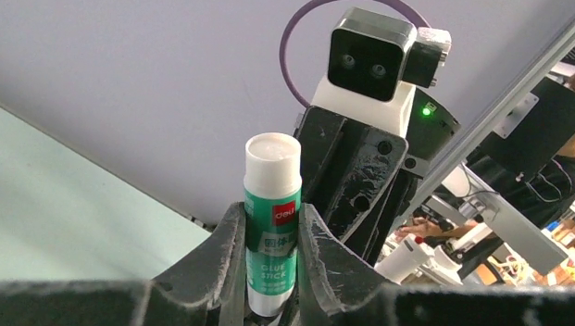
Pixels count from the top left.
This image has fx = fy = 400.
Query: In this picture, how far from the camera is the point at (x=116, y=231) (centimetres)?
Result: 71
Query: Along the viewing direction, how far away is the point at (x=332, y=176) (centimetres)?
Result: 22
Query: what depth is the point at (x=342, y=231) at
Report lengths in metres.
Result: 0.22
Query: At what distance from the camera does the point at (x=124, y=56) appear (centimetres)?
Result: 81
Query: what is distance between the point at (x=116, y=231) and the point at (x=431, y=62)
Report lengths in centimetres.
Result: 65
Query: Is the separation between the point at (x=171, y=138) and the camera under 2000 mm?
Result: yes
